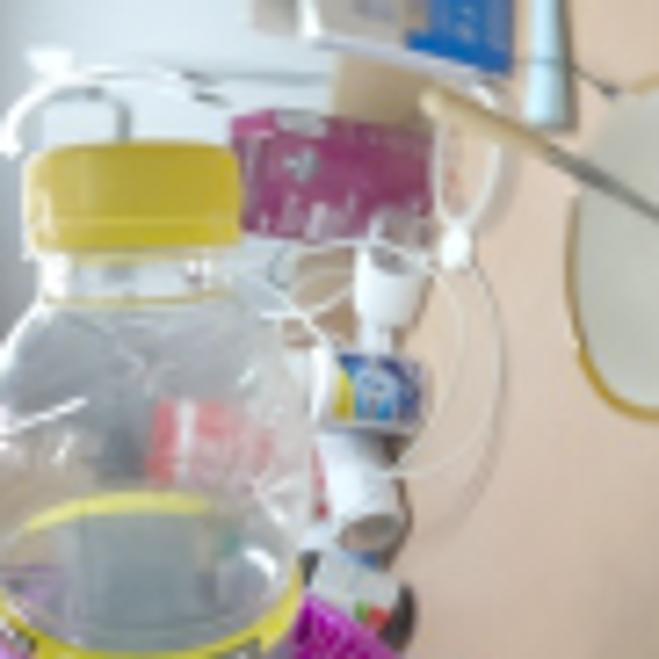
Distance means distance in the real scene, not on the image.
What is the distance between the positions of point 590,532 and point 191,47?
540 millimetres

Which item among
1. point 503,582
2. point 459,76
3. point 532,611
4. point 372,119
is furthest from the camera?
point 372,119

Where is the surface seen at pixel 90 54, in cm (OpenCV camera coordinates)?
(-22.2, -27.7, 55.3)

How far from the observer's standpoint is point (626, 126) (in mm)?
192

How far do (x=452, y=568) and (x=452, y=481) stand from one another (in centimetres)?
5.7

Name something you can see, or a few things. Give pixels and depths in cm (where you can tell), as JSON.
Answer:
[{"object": "tan table", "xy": [575, 568], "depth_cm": 26.4}, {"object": "yellow cap", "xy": [133, 199]}]

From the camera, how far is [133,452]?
76 mm

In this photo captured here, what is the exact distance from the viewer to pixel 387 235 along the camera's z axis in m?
0.485

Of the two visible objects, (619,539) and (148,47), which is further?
(148,47)

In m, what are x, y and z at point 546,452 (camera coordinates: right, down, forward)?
(0.116, 0.061, 0.311)

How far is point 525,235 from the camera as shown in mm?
363

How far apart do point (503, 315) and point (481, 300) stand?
3.3 cm

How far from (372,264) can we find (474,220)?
0.104 m

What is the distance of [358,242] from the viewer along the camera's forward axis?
1.591ft

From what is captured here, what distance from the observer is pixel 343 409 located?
444 millimetres

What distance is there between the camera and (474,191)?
421 millimetres

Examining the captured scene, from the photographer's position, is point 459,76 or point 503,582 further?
point 459,76

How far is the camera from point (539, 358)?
33.2 centimetres
